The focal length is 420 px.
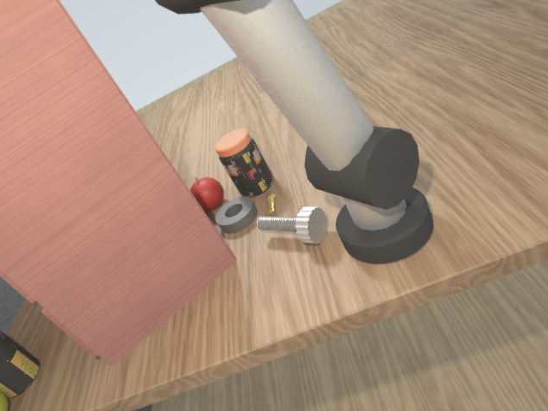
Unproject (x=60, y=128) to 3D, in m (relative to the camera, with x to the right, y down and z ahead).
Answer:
(-0.223, -0.081, 0.423)

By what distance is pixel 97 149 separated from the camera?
17.68 inches

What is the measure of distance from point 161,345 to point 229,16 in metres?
0.404

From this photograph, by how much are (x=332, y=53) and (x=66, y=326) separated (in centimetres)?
87.7

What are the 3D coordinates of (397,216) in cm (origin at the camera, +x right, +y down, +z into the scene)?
(13.5, 1.2, 47.1)

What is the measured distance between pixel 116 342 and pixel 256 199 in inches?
12.03

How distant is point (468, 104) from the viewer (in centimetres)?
64.9

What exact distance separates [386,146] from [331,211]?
194mm

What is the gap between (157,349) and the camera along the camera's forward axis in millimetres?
527

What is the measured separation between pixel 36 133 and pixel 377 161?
1.124 ft

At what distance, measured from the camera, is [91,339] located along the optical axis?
1.680ft

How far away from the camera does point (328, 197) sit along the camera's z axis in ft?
2.035

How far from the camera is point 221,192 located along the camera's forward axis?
715 mm

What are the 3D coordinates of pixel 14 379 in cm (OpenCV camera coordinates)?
(-36.0, 24.3, 55.8)

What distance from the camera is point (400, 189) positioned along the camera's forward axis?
1.445 feet

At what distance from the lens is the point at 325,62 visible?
1.190 ft

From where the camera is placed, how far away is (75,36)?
1.334 ft
